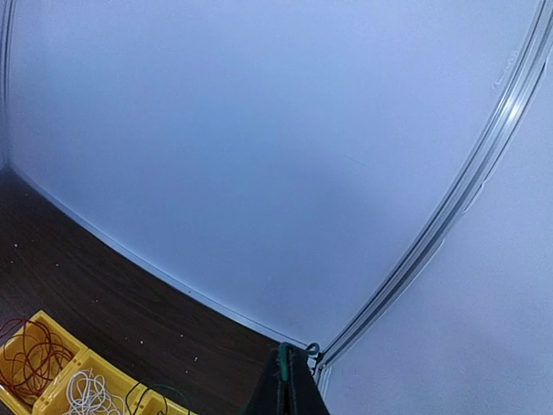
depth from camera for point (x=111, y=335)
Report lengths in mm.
472 mm.
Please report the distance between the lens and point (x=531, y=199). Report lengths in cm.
Somewhere near 23.8 cm.
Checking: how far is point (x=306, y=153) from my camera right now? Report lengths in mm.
Looks like 449 mm.
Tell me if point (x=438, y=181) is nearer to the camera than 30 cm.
No.
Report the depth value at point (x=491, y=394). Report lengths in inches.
About 6.7 in.
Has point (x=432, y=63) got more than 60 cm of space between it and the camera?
No.
